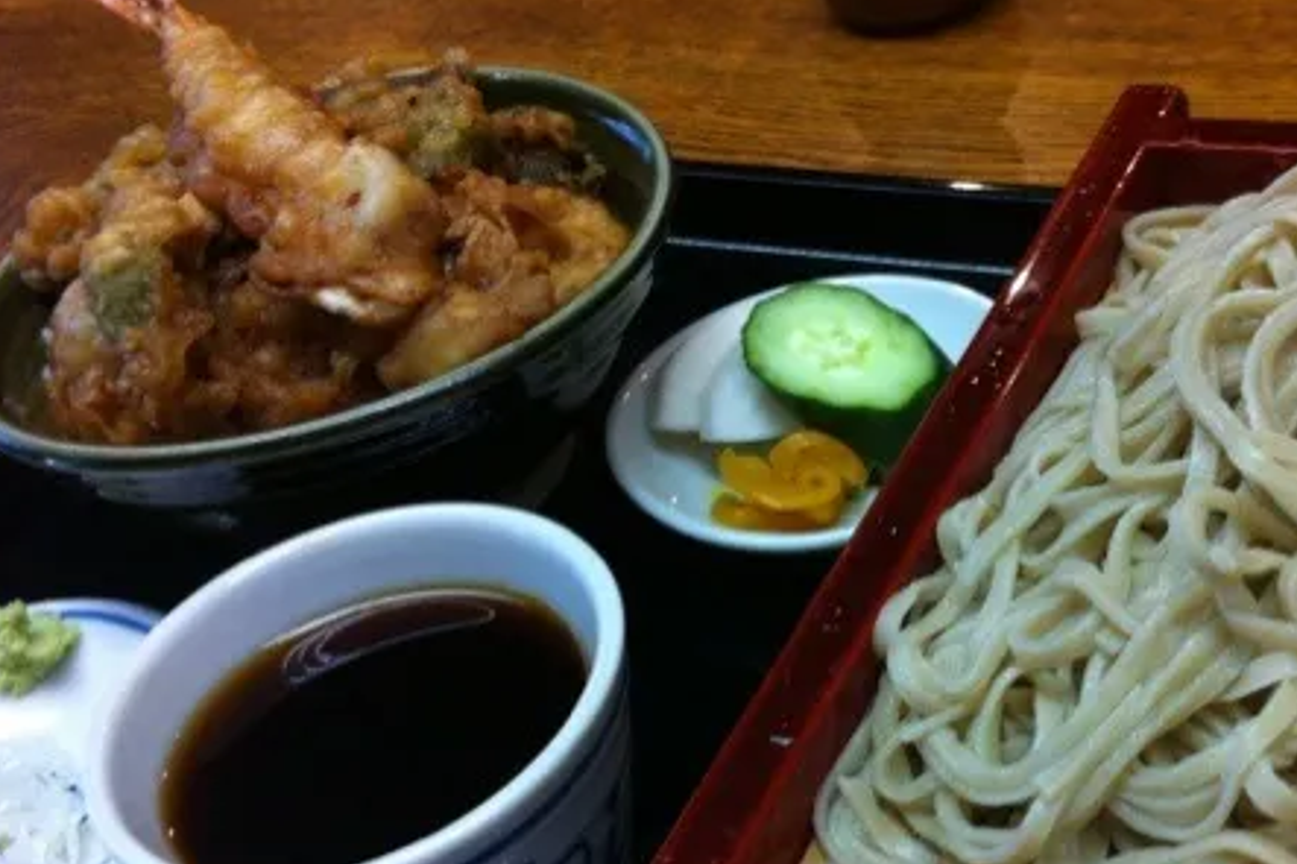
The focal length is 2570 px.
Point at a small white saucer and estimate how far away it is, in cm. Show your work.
Location: (692, 461)
Edges: (628, 493), (970, 288)
Apparent size = sqrt((970 - 628)^2 + (493 - 288)^2) = 399 px
Real size ≈ 8.2 cm
Distance from the camera = focal length * real size / apparent size = 2570 * 8.2 / 399 = 52.8 cm
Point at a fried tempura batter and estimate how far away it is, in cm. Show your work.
Location: (294, 232)
Edges: (19, 267), (598, 203)
Apparent size = sqrt((598 - 19)^2 + (267 - 203)^2) = 583 px
Real size ≈ 11.1 cm
Distance from the camera = focal length * real size / apparent size = 2570 * 11.1 / 583 = 48.9 cm
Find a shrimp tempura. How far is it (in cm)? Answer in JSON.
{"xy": [279, 156], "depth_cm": 48.7}
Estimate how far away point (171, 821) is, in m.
0.425
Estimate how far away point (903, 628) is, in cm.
43.2
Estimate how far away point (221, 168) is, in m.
0.491
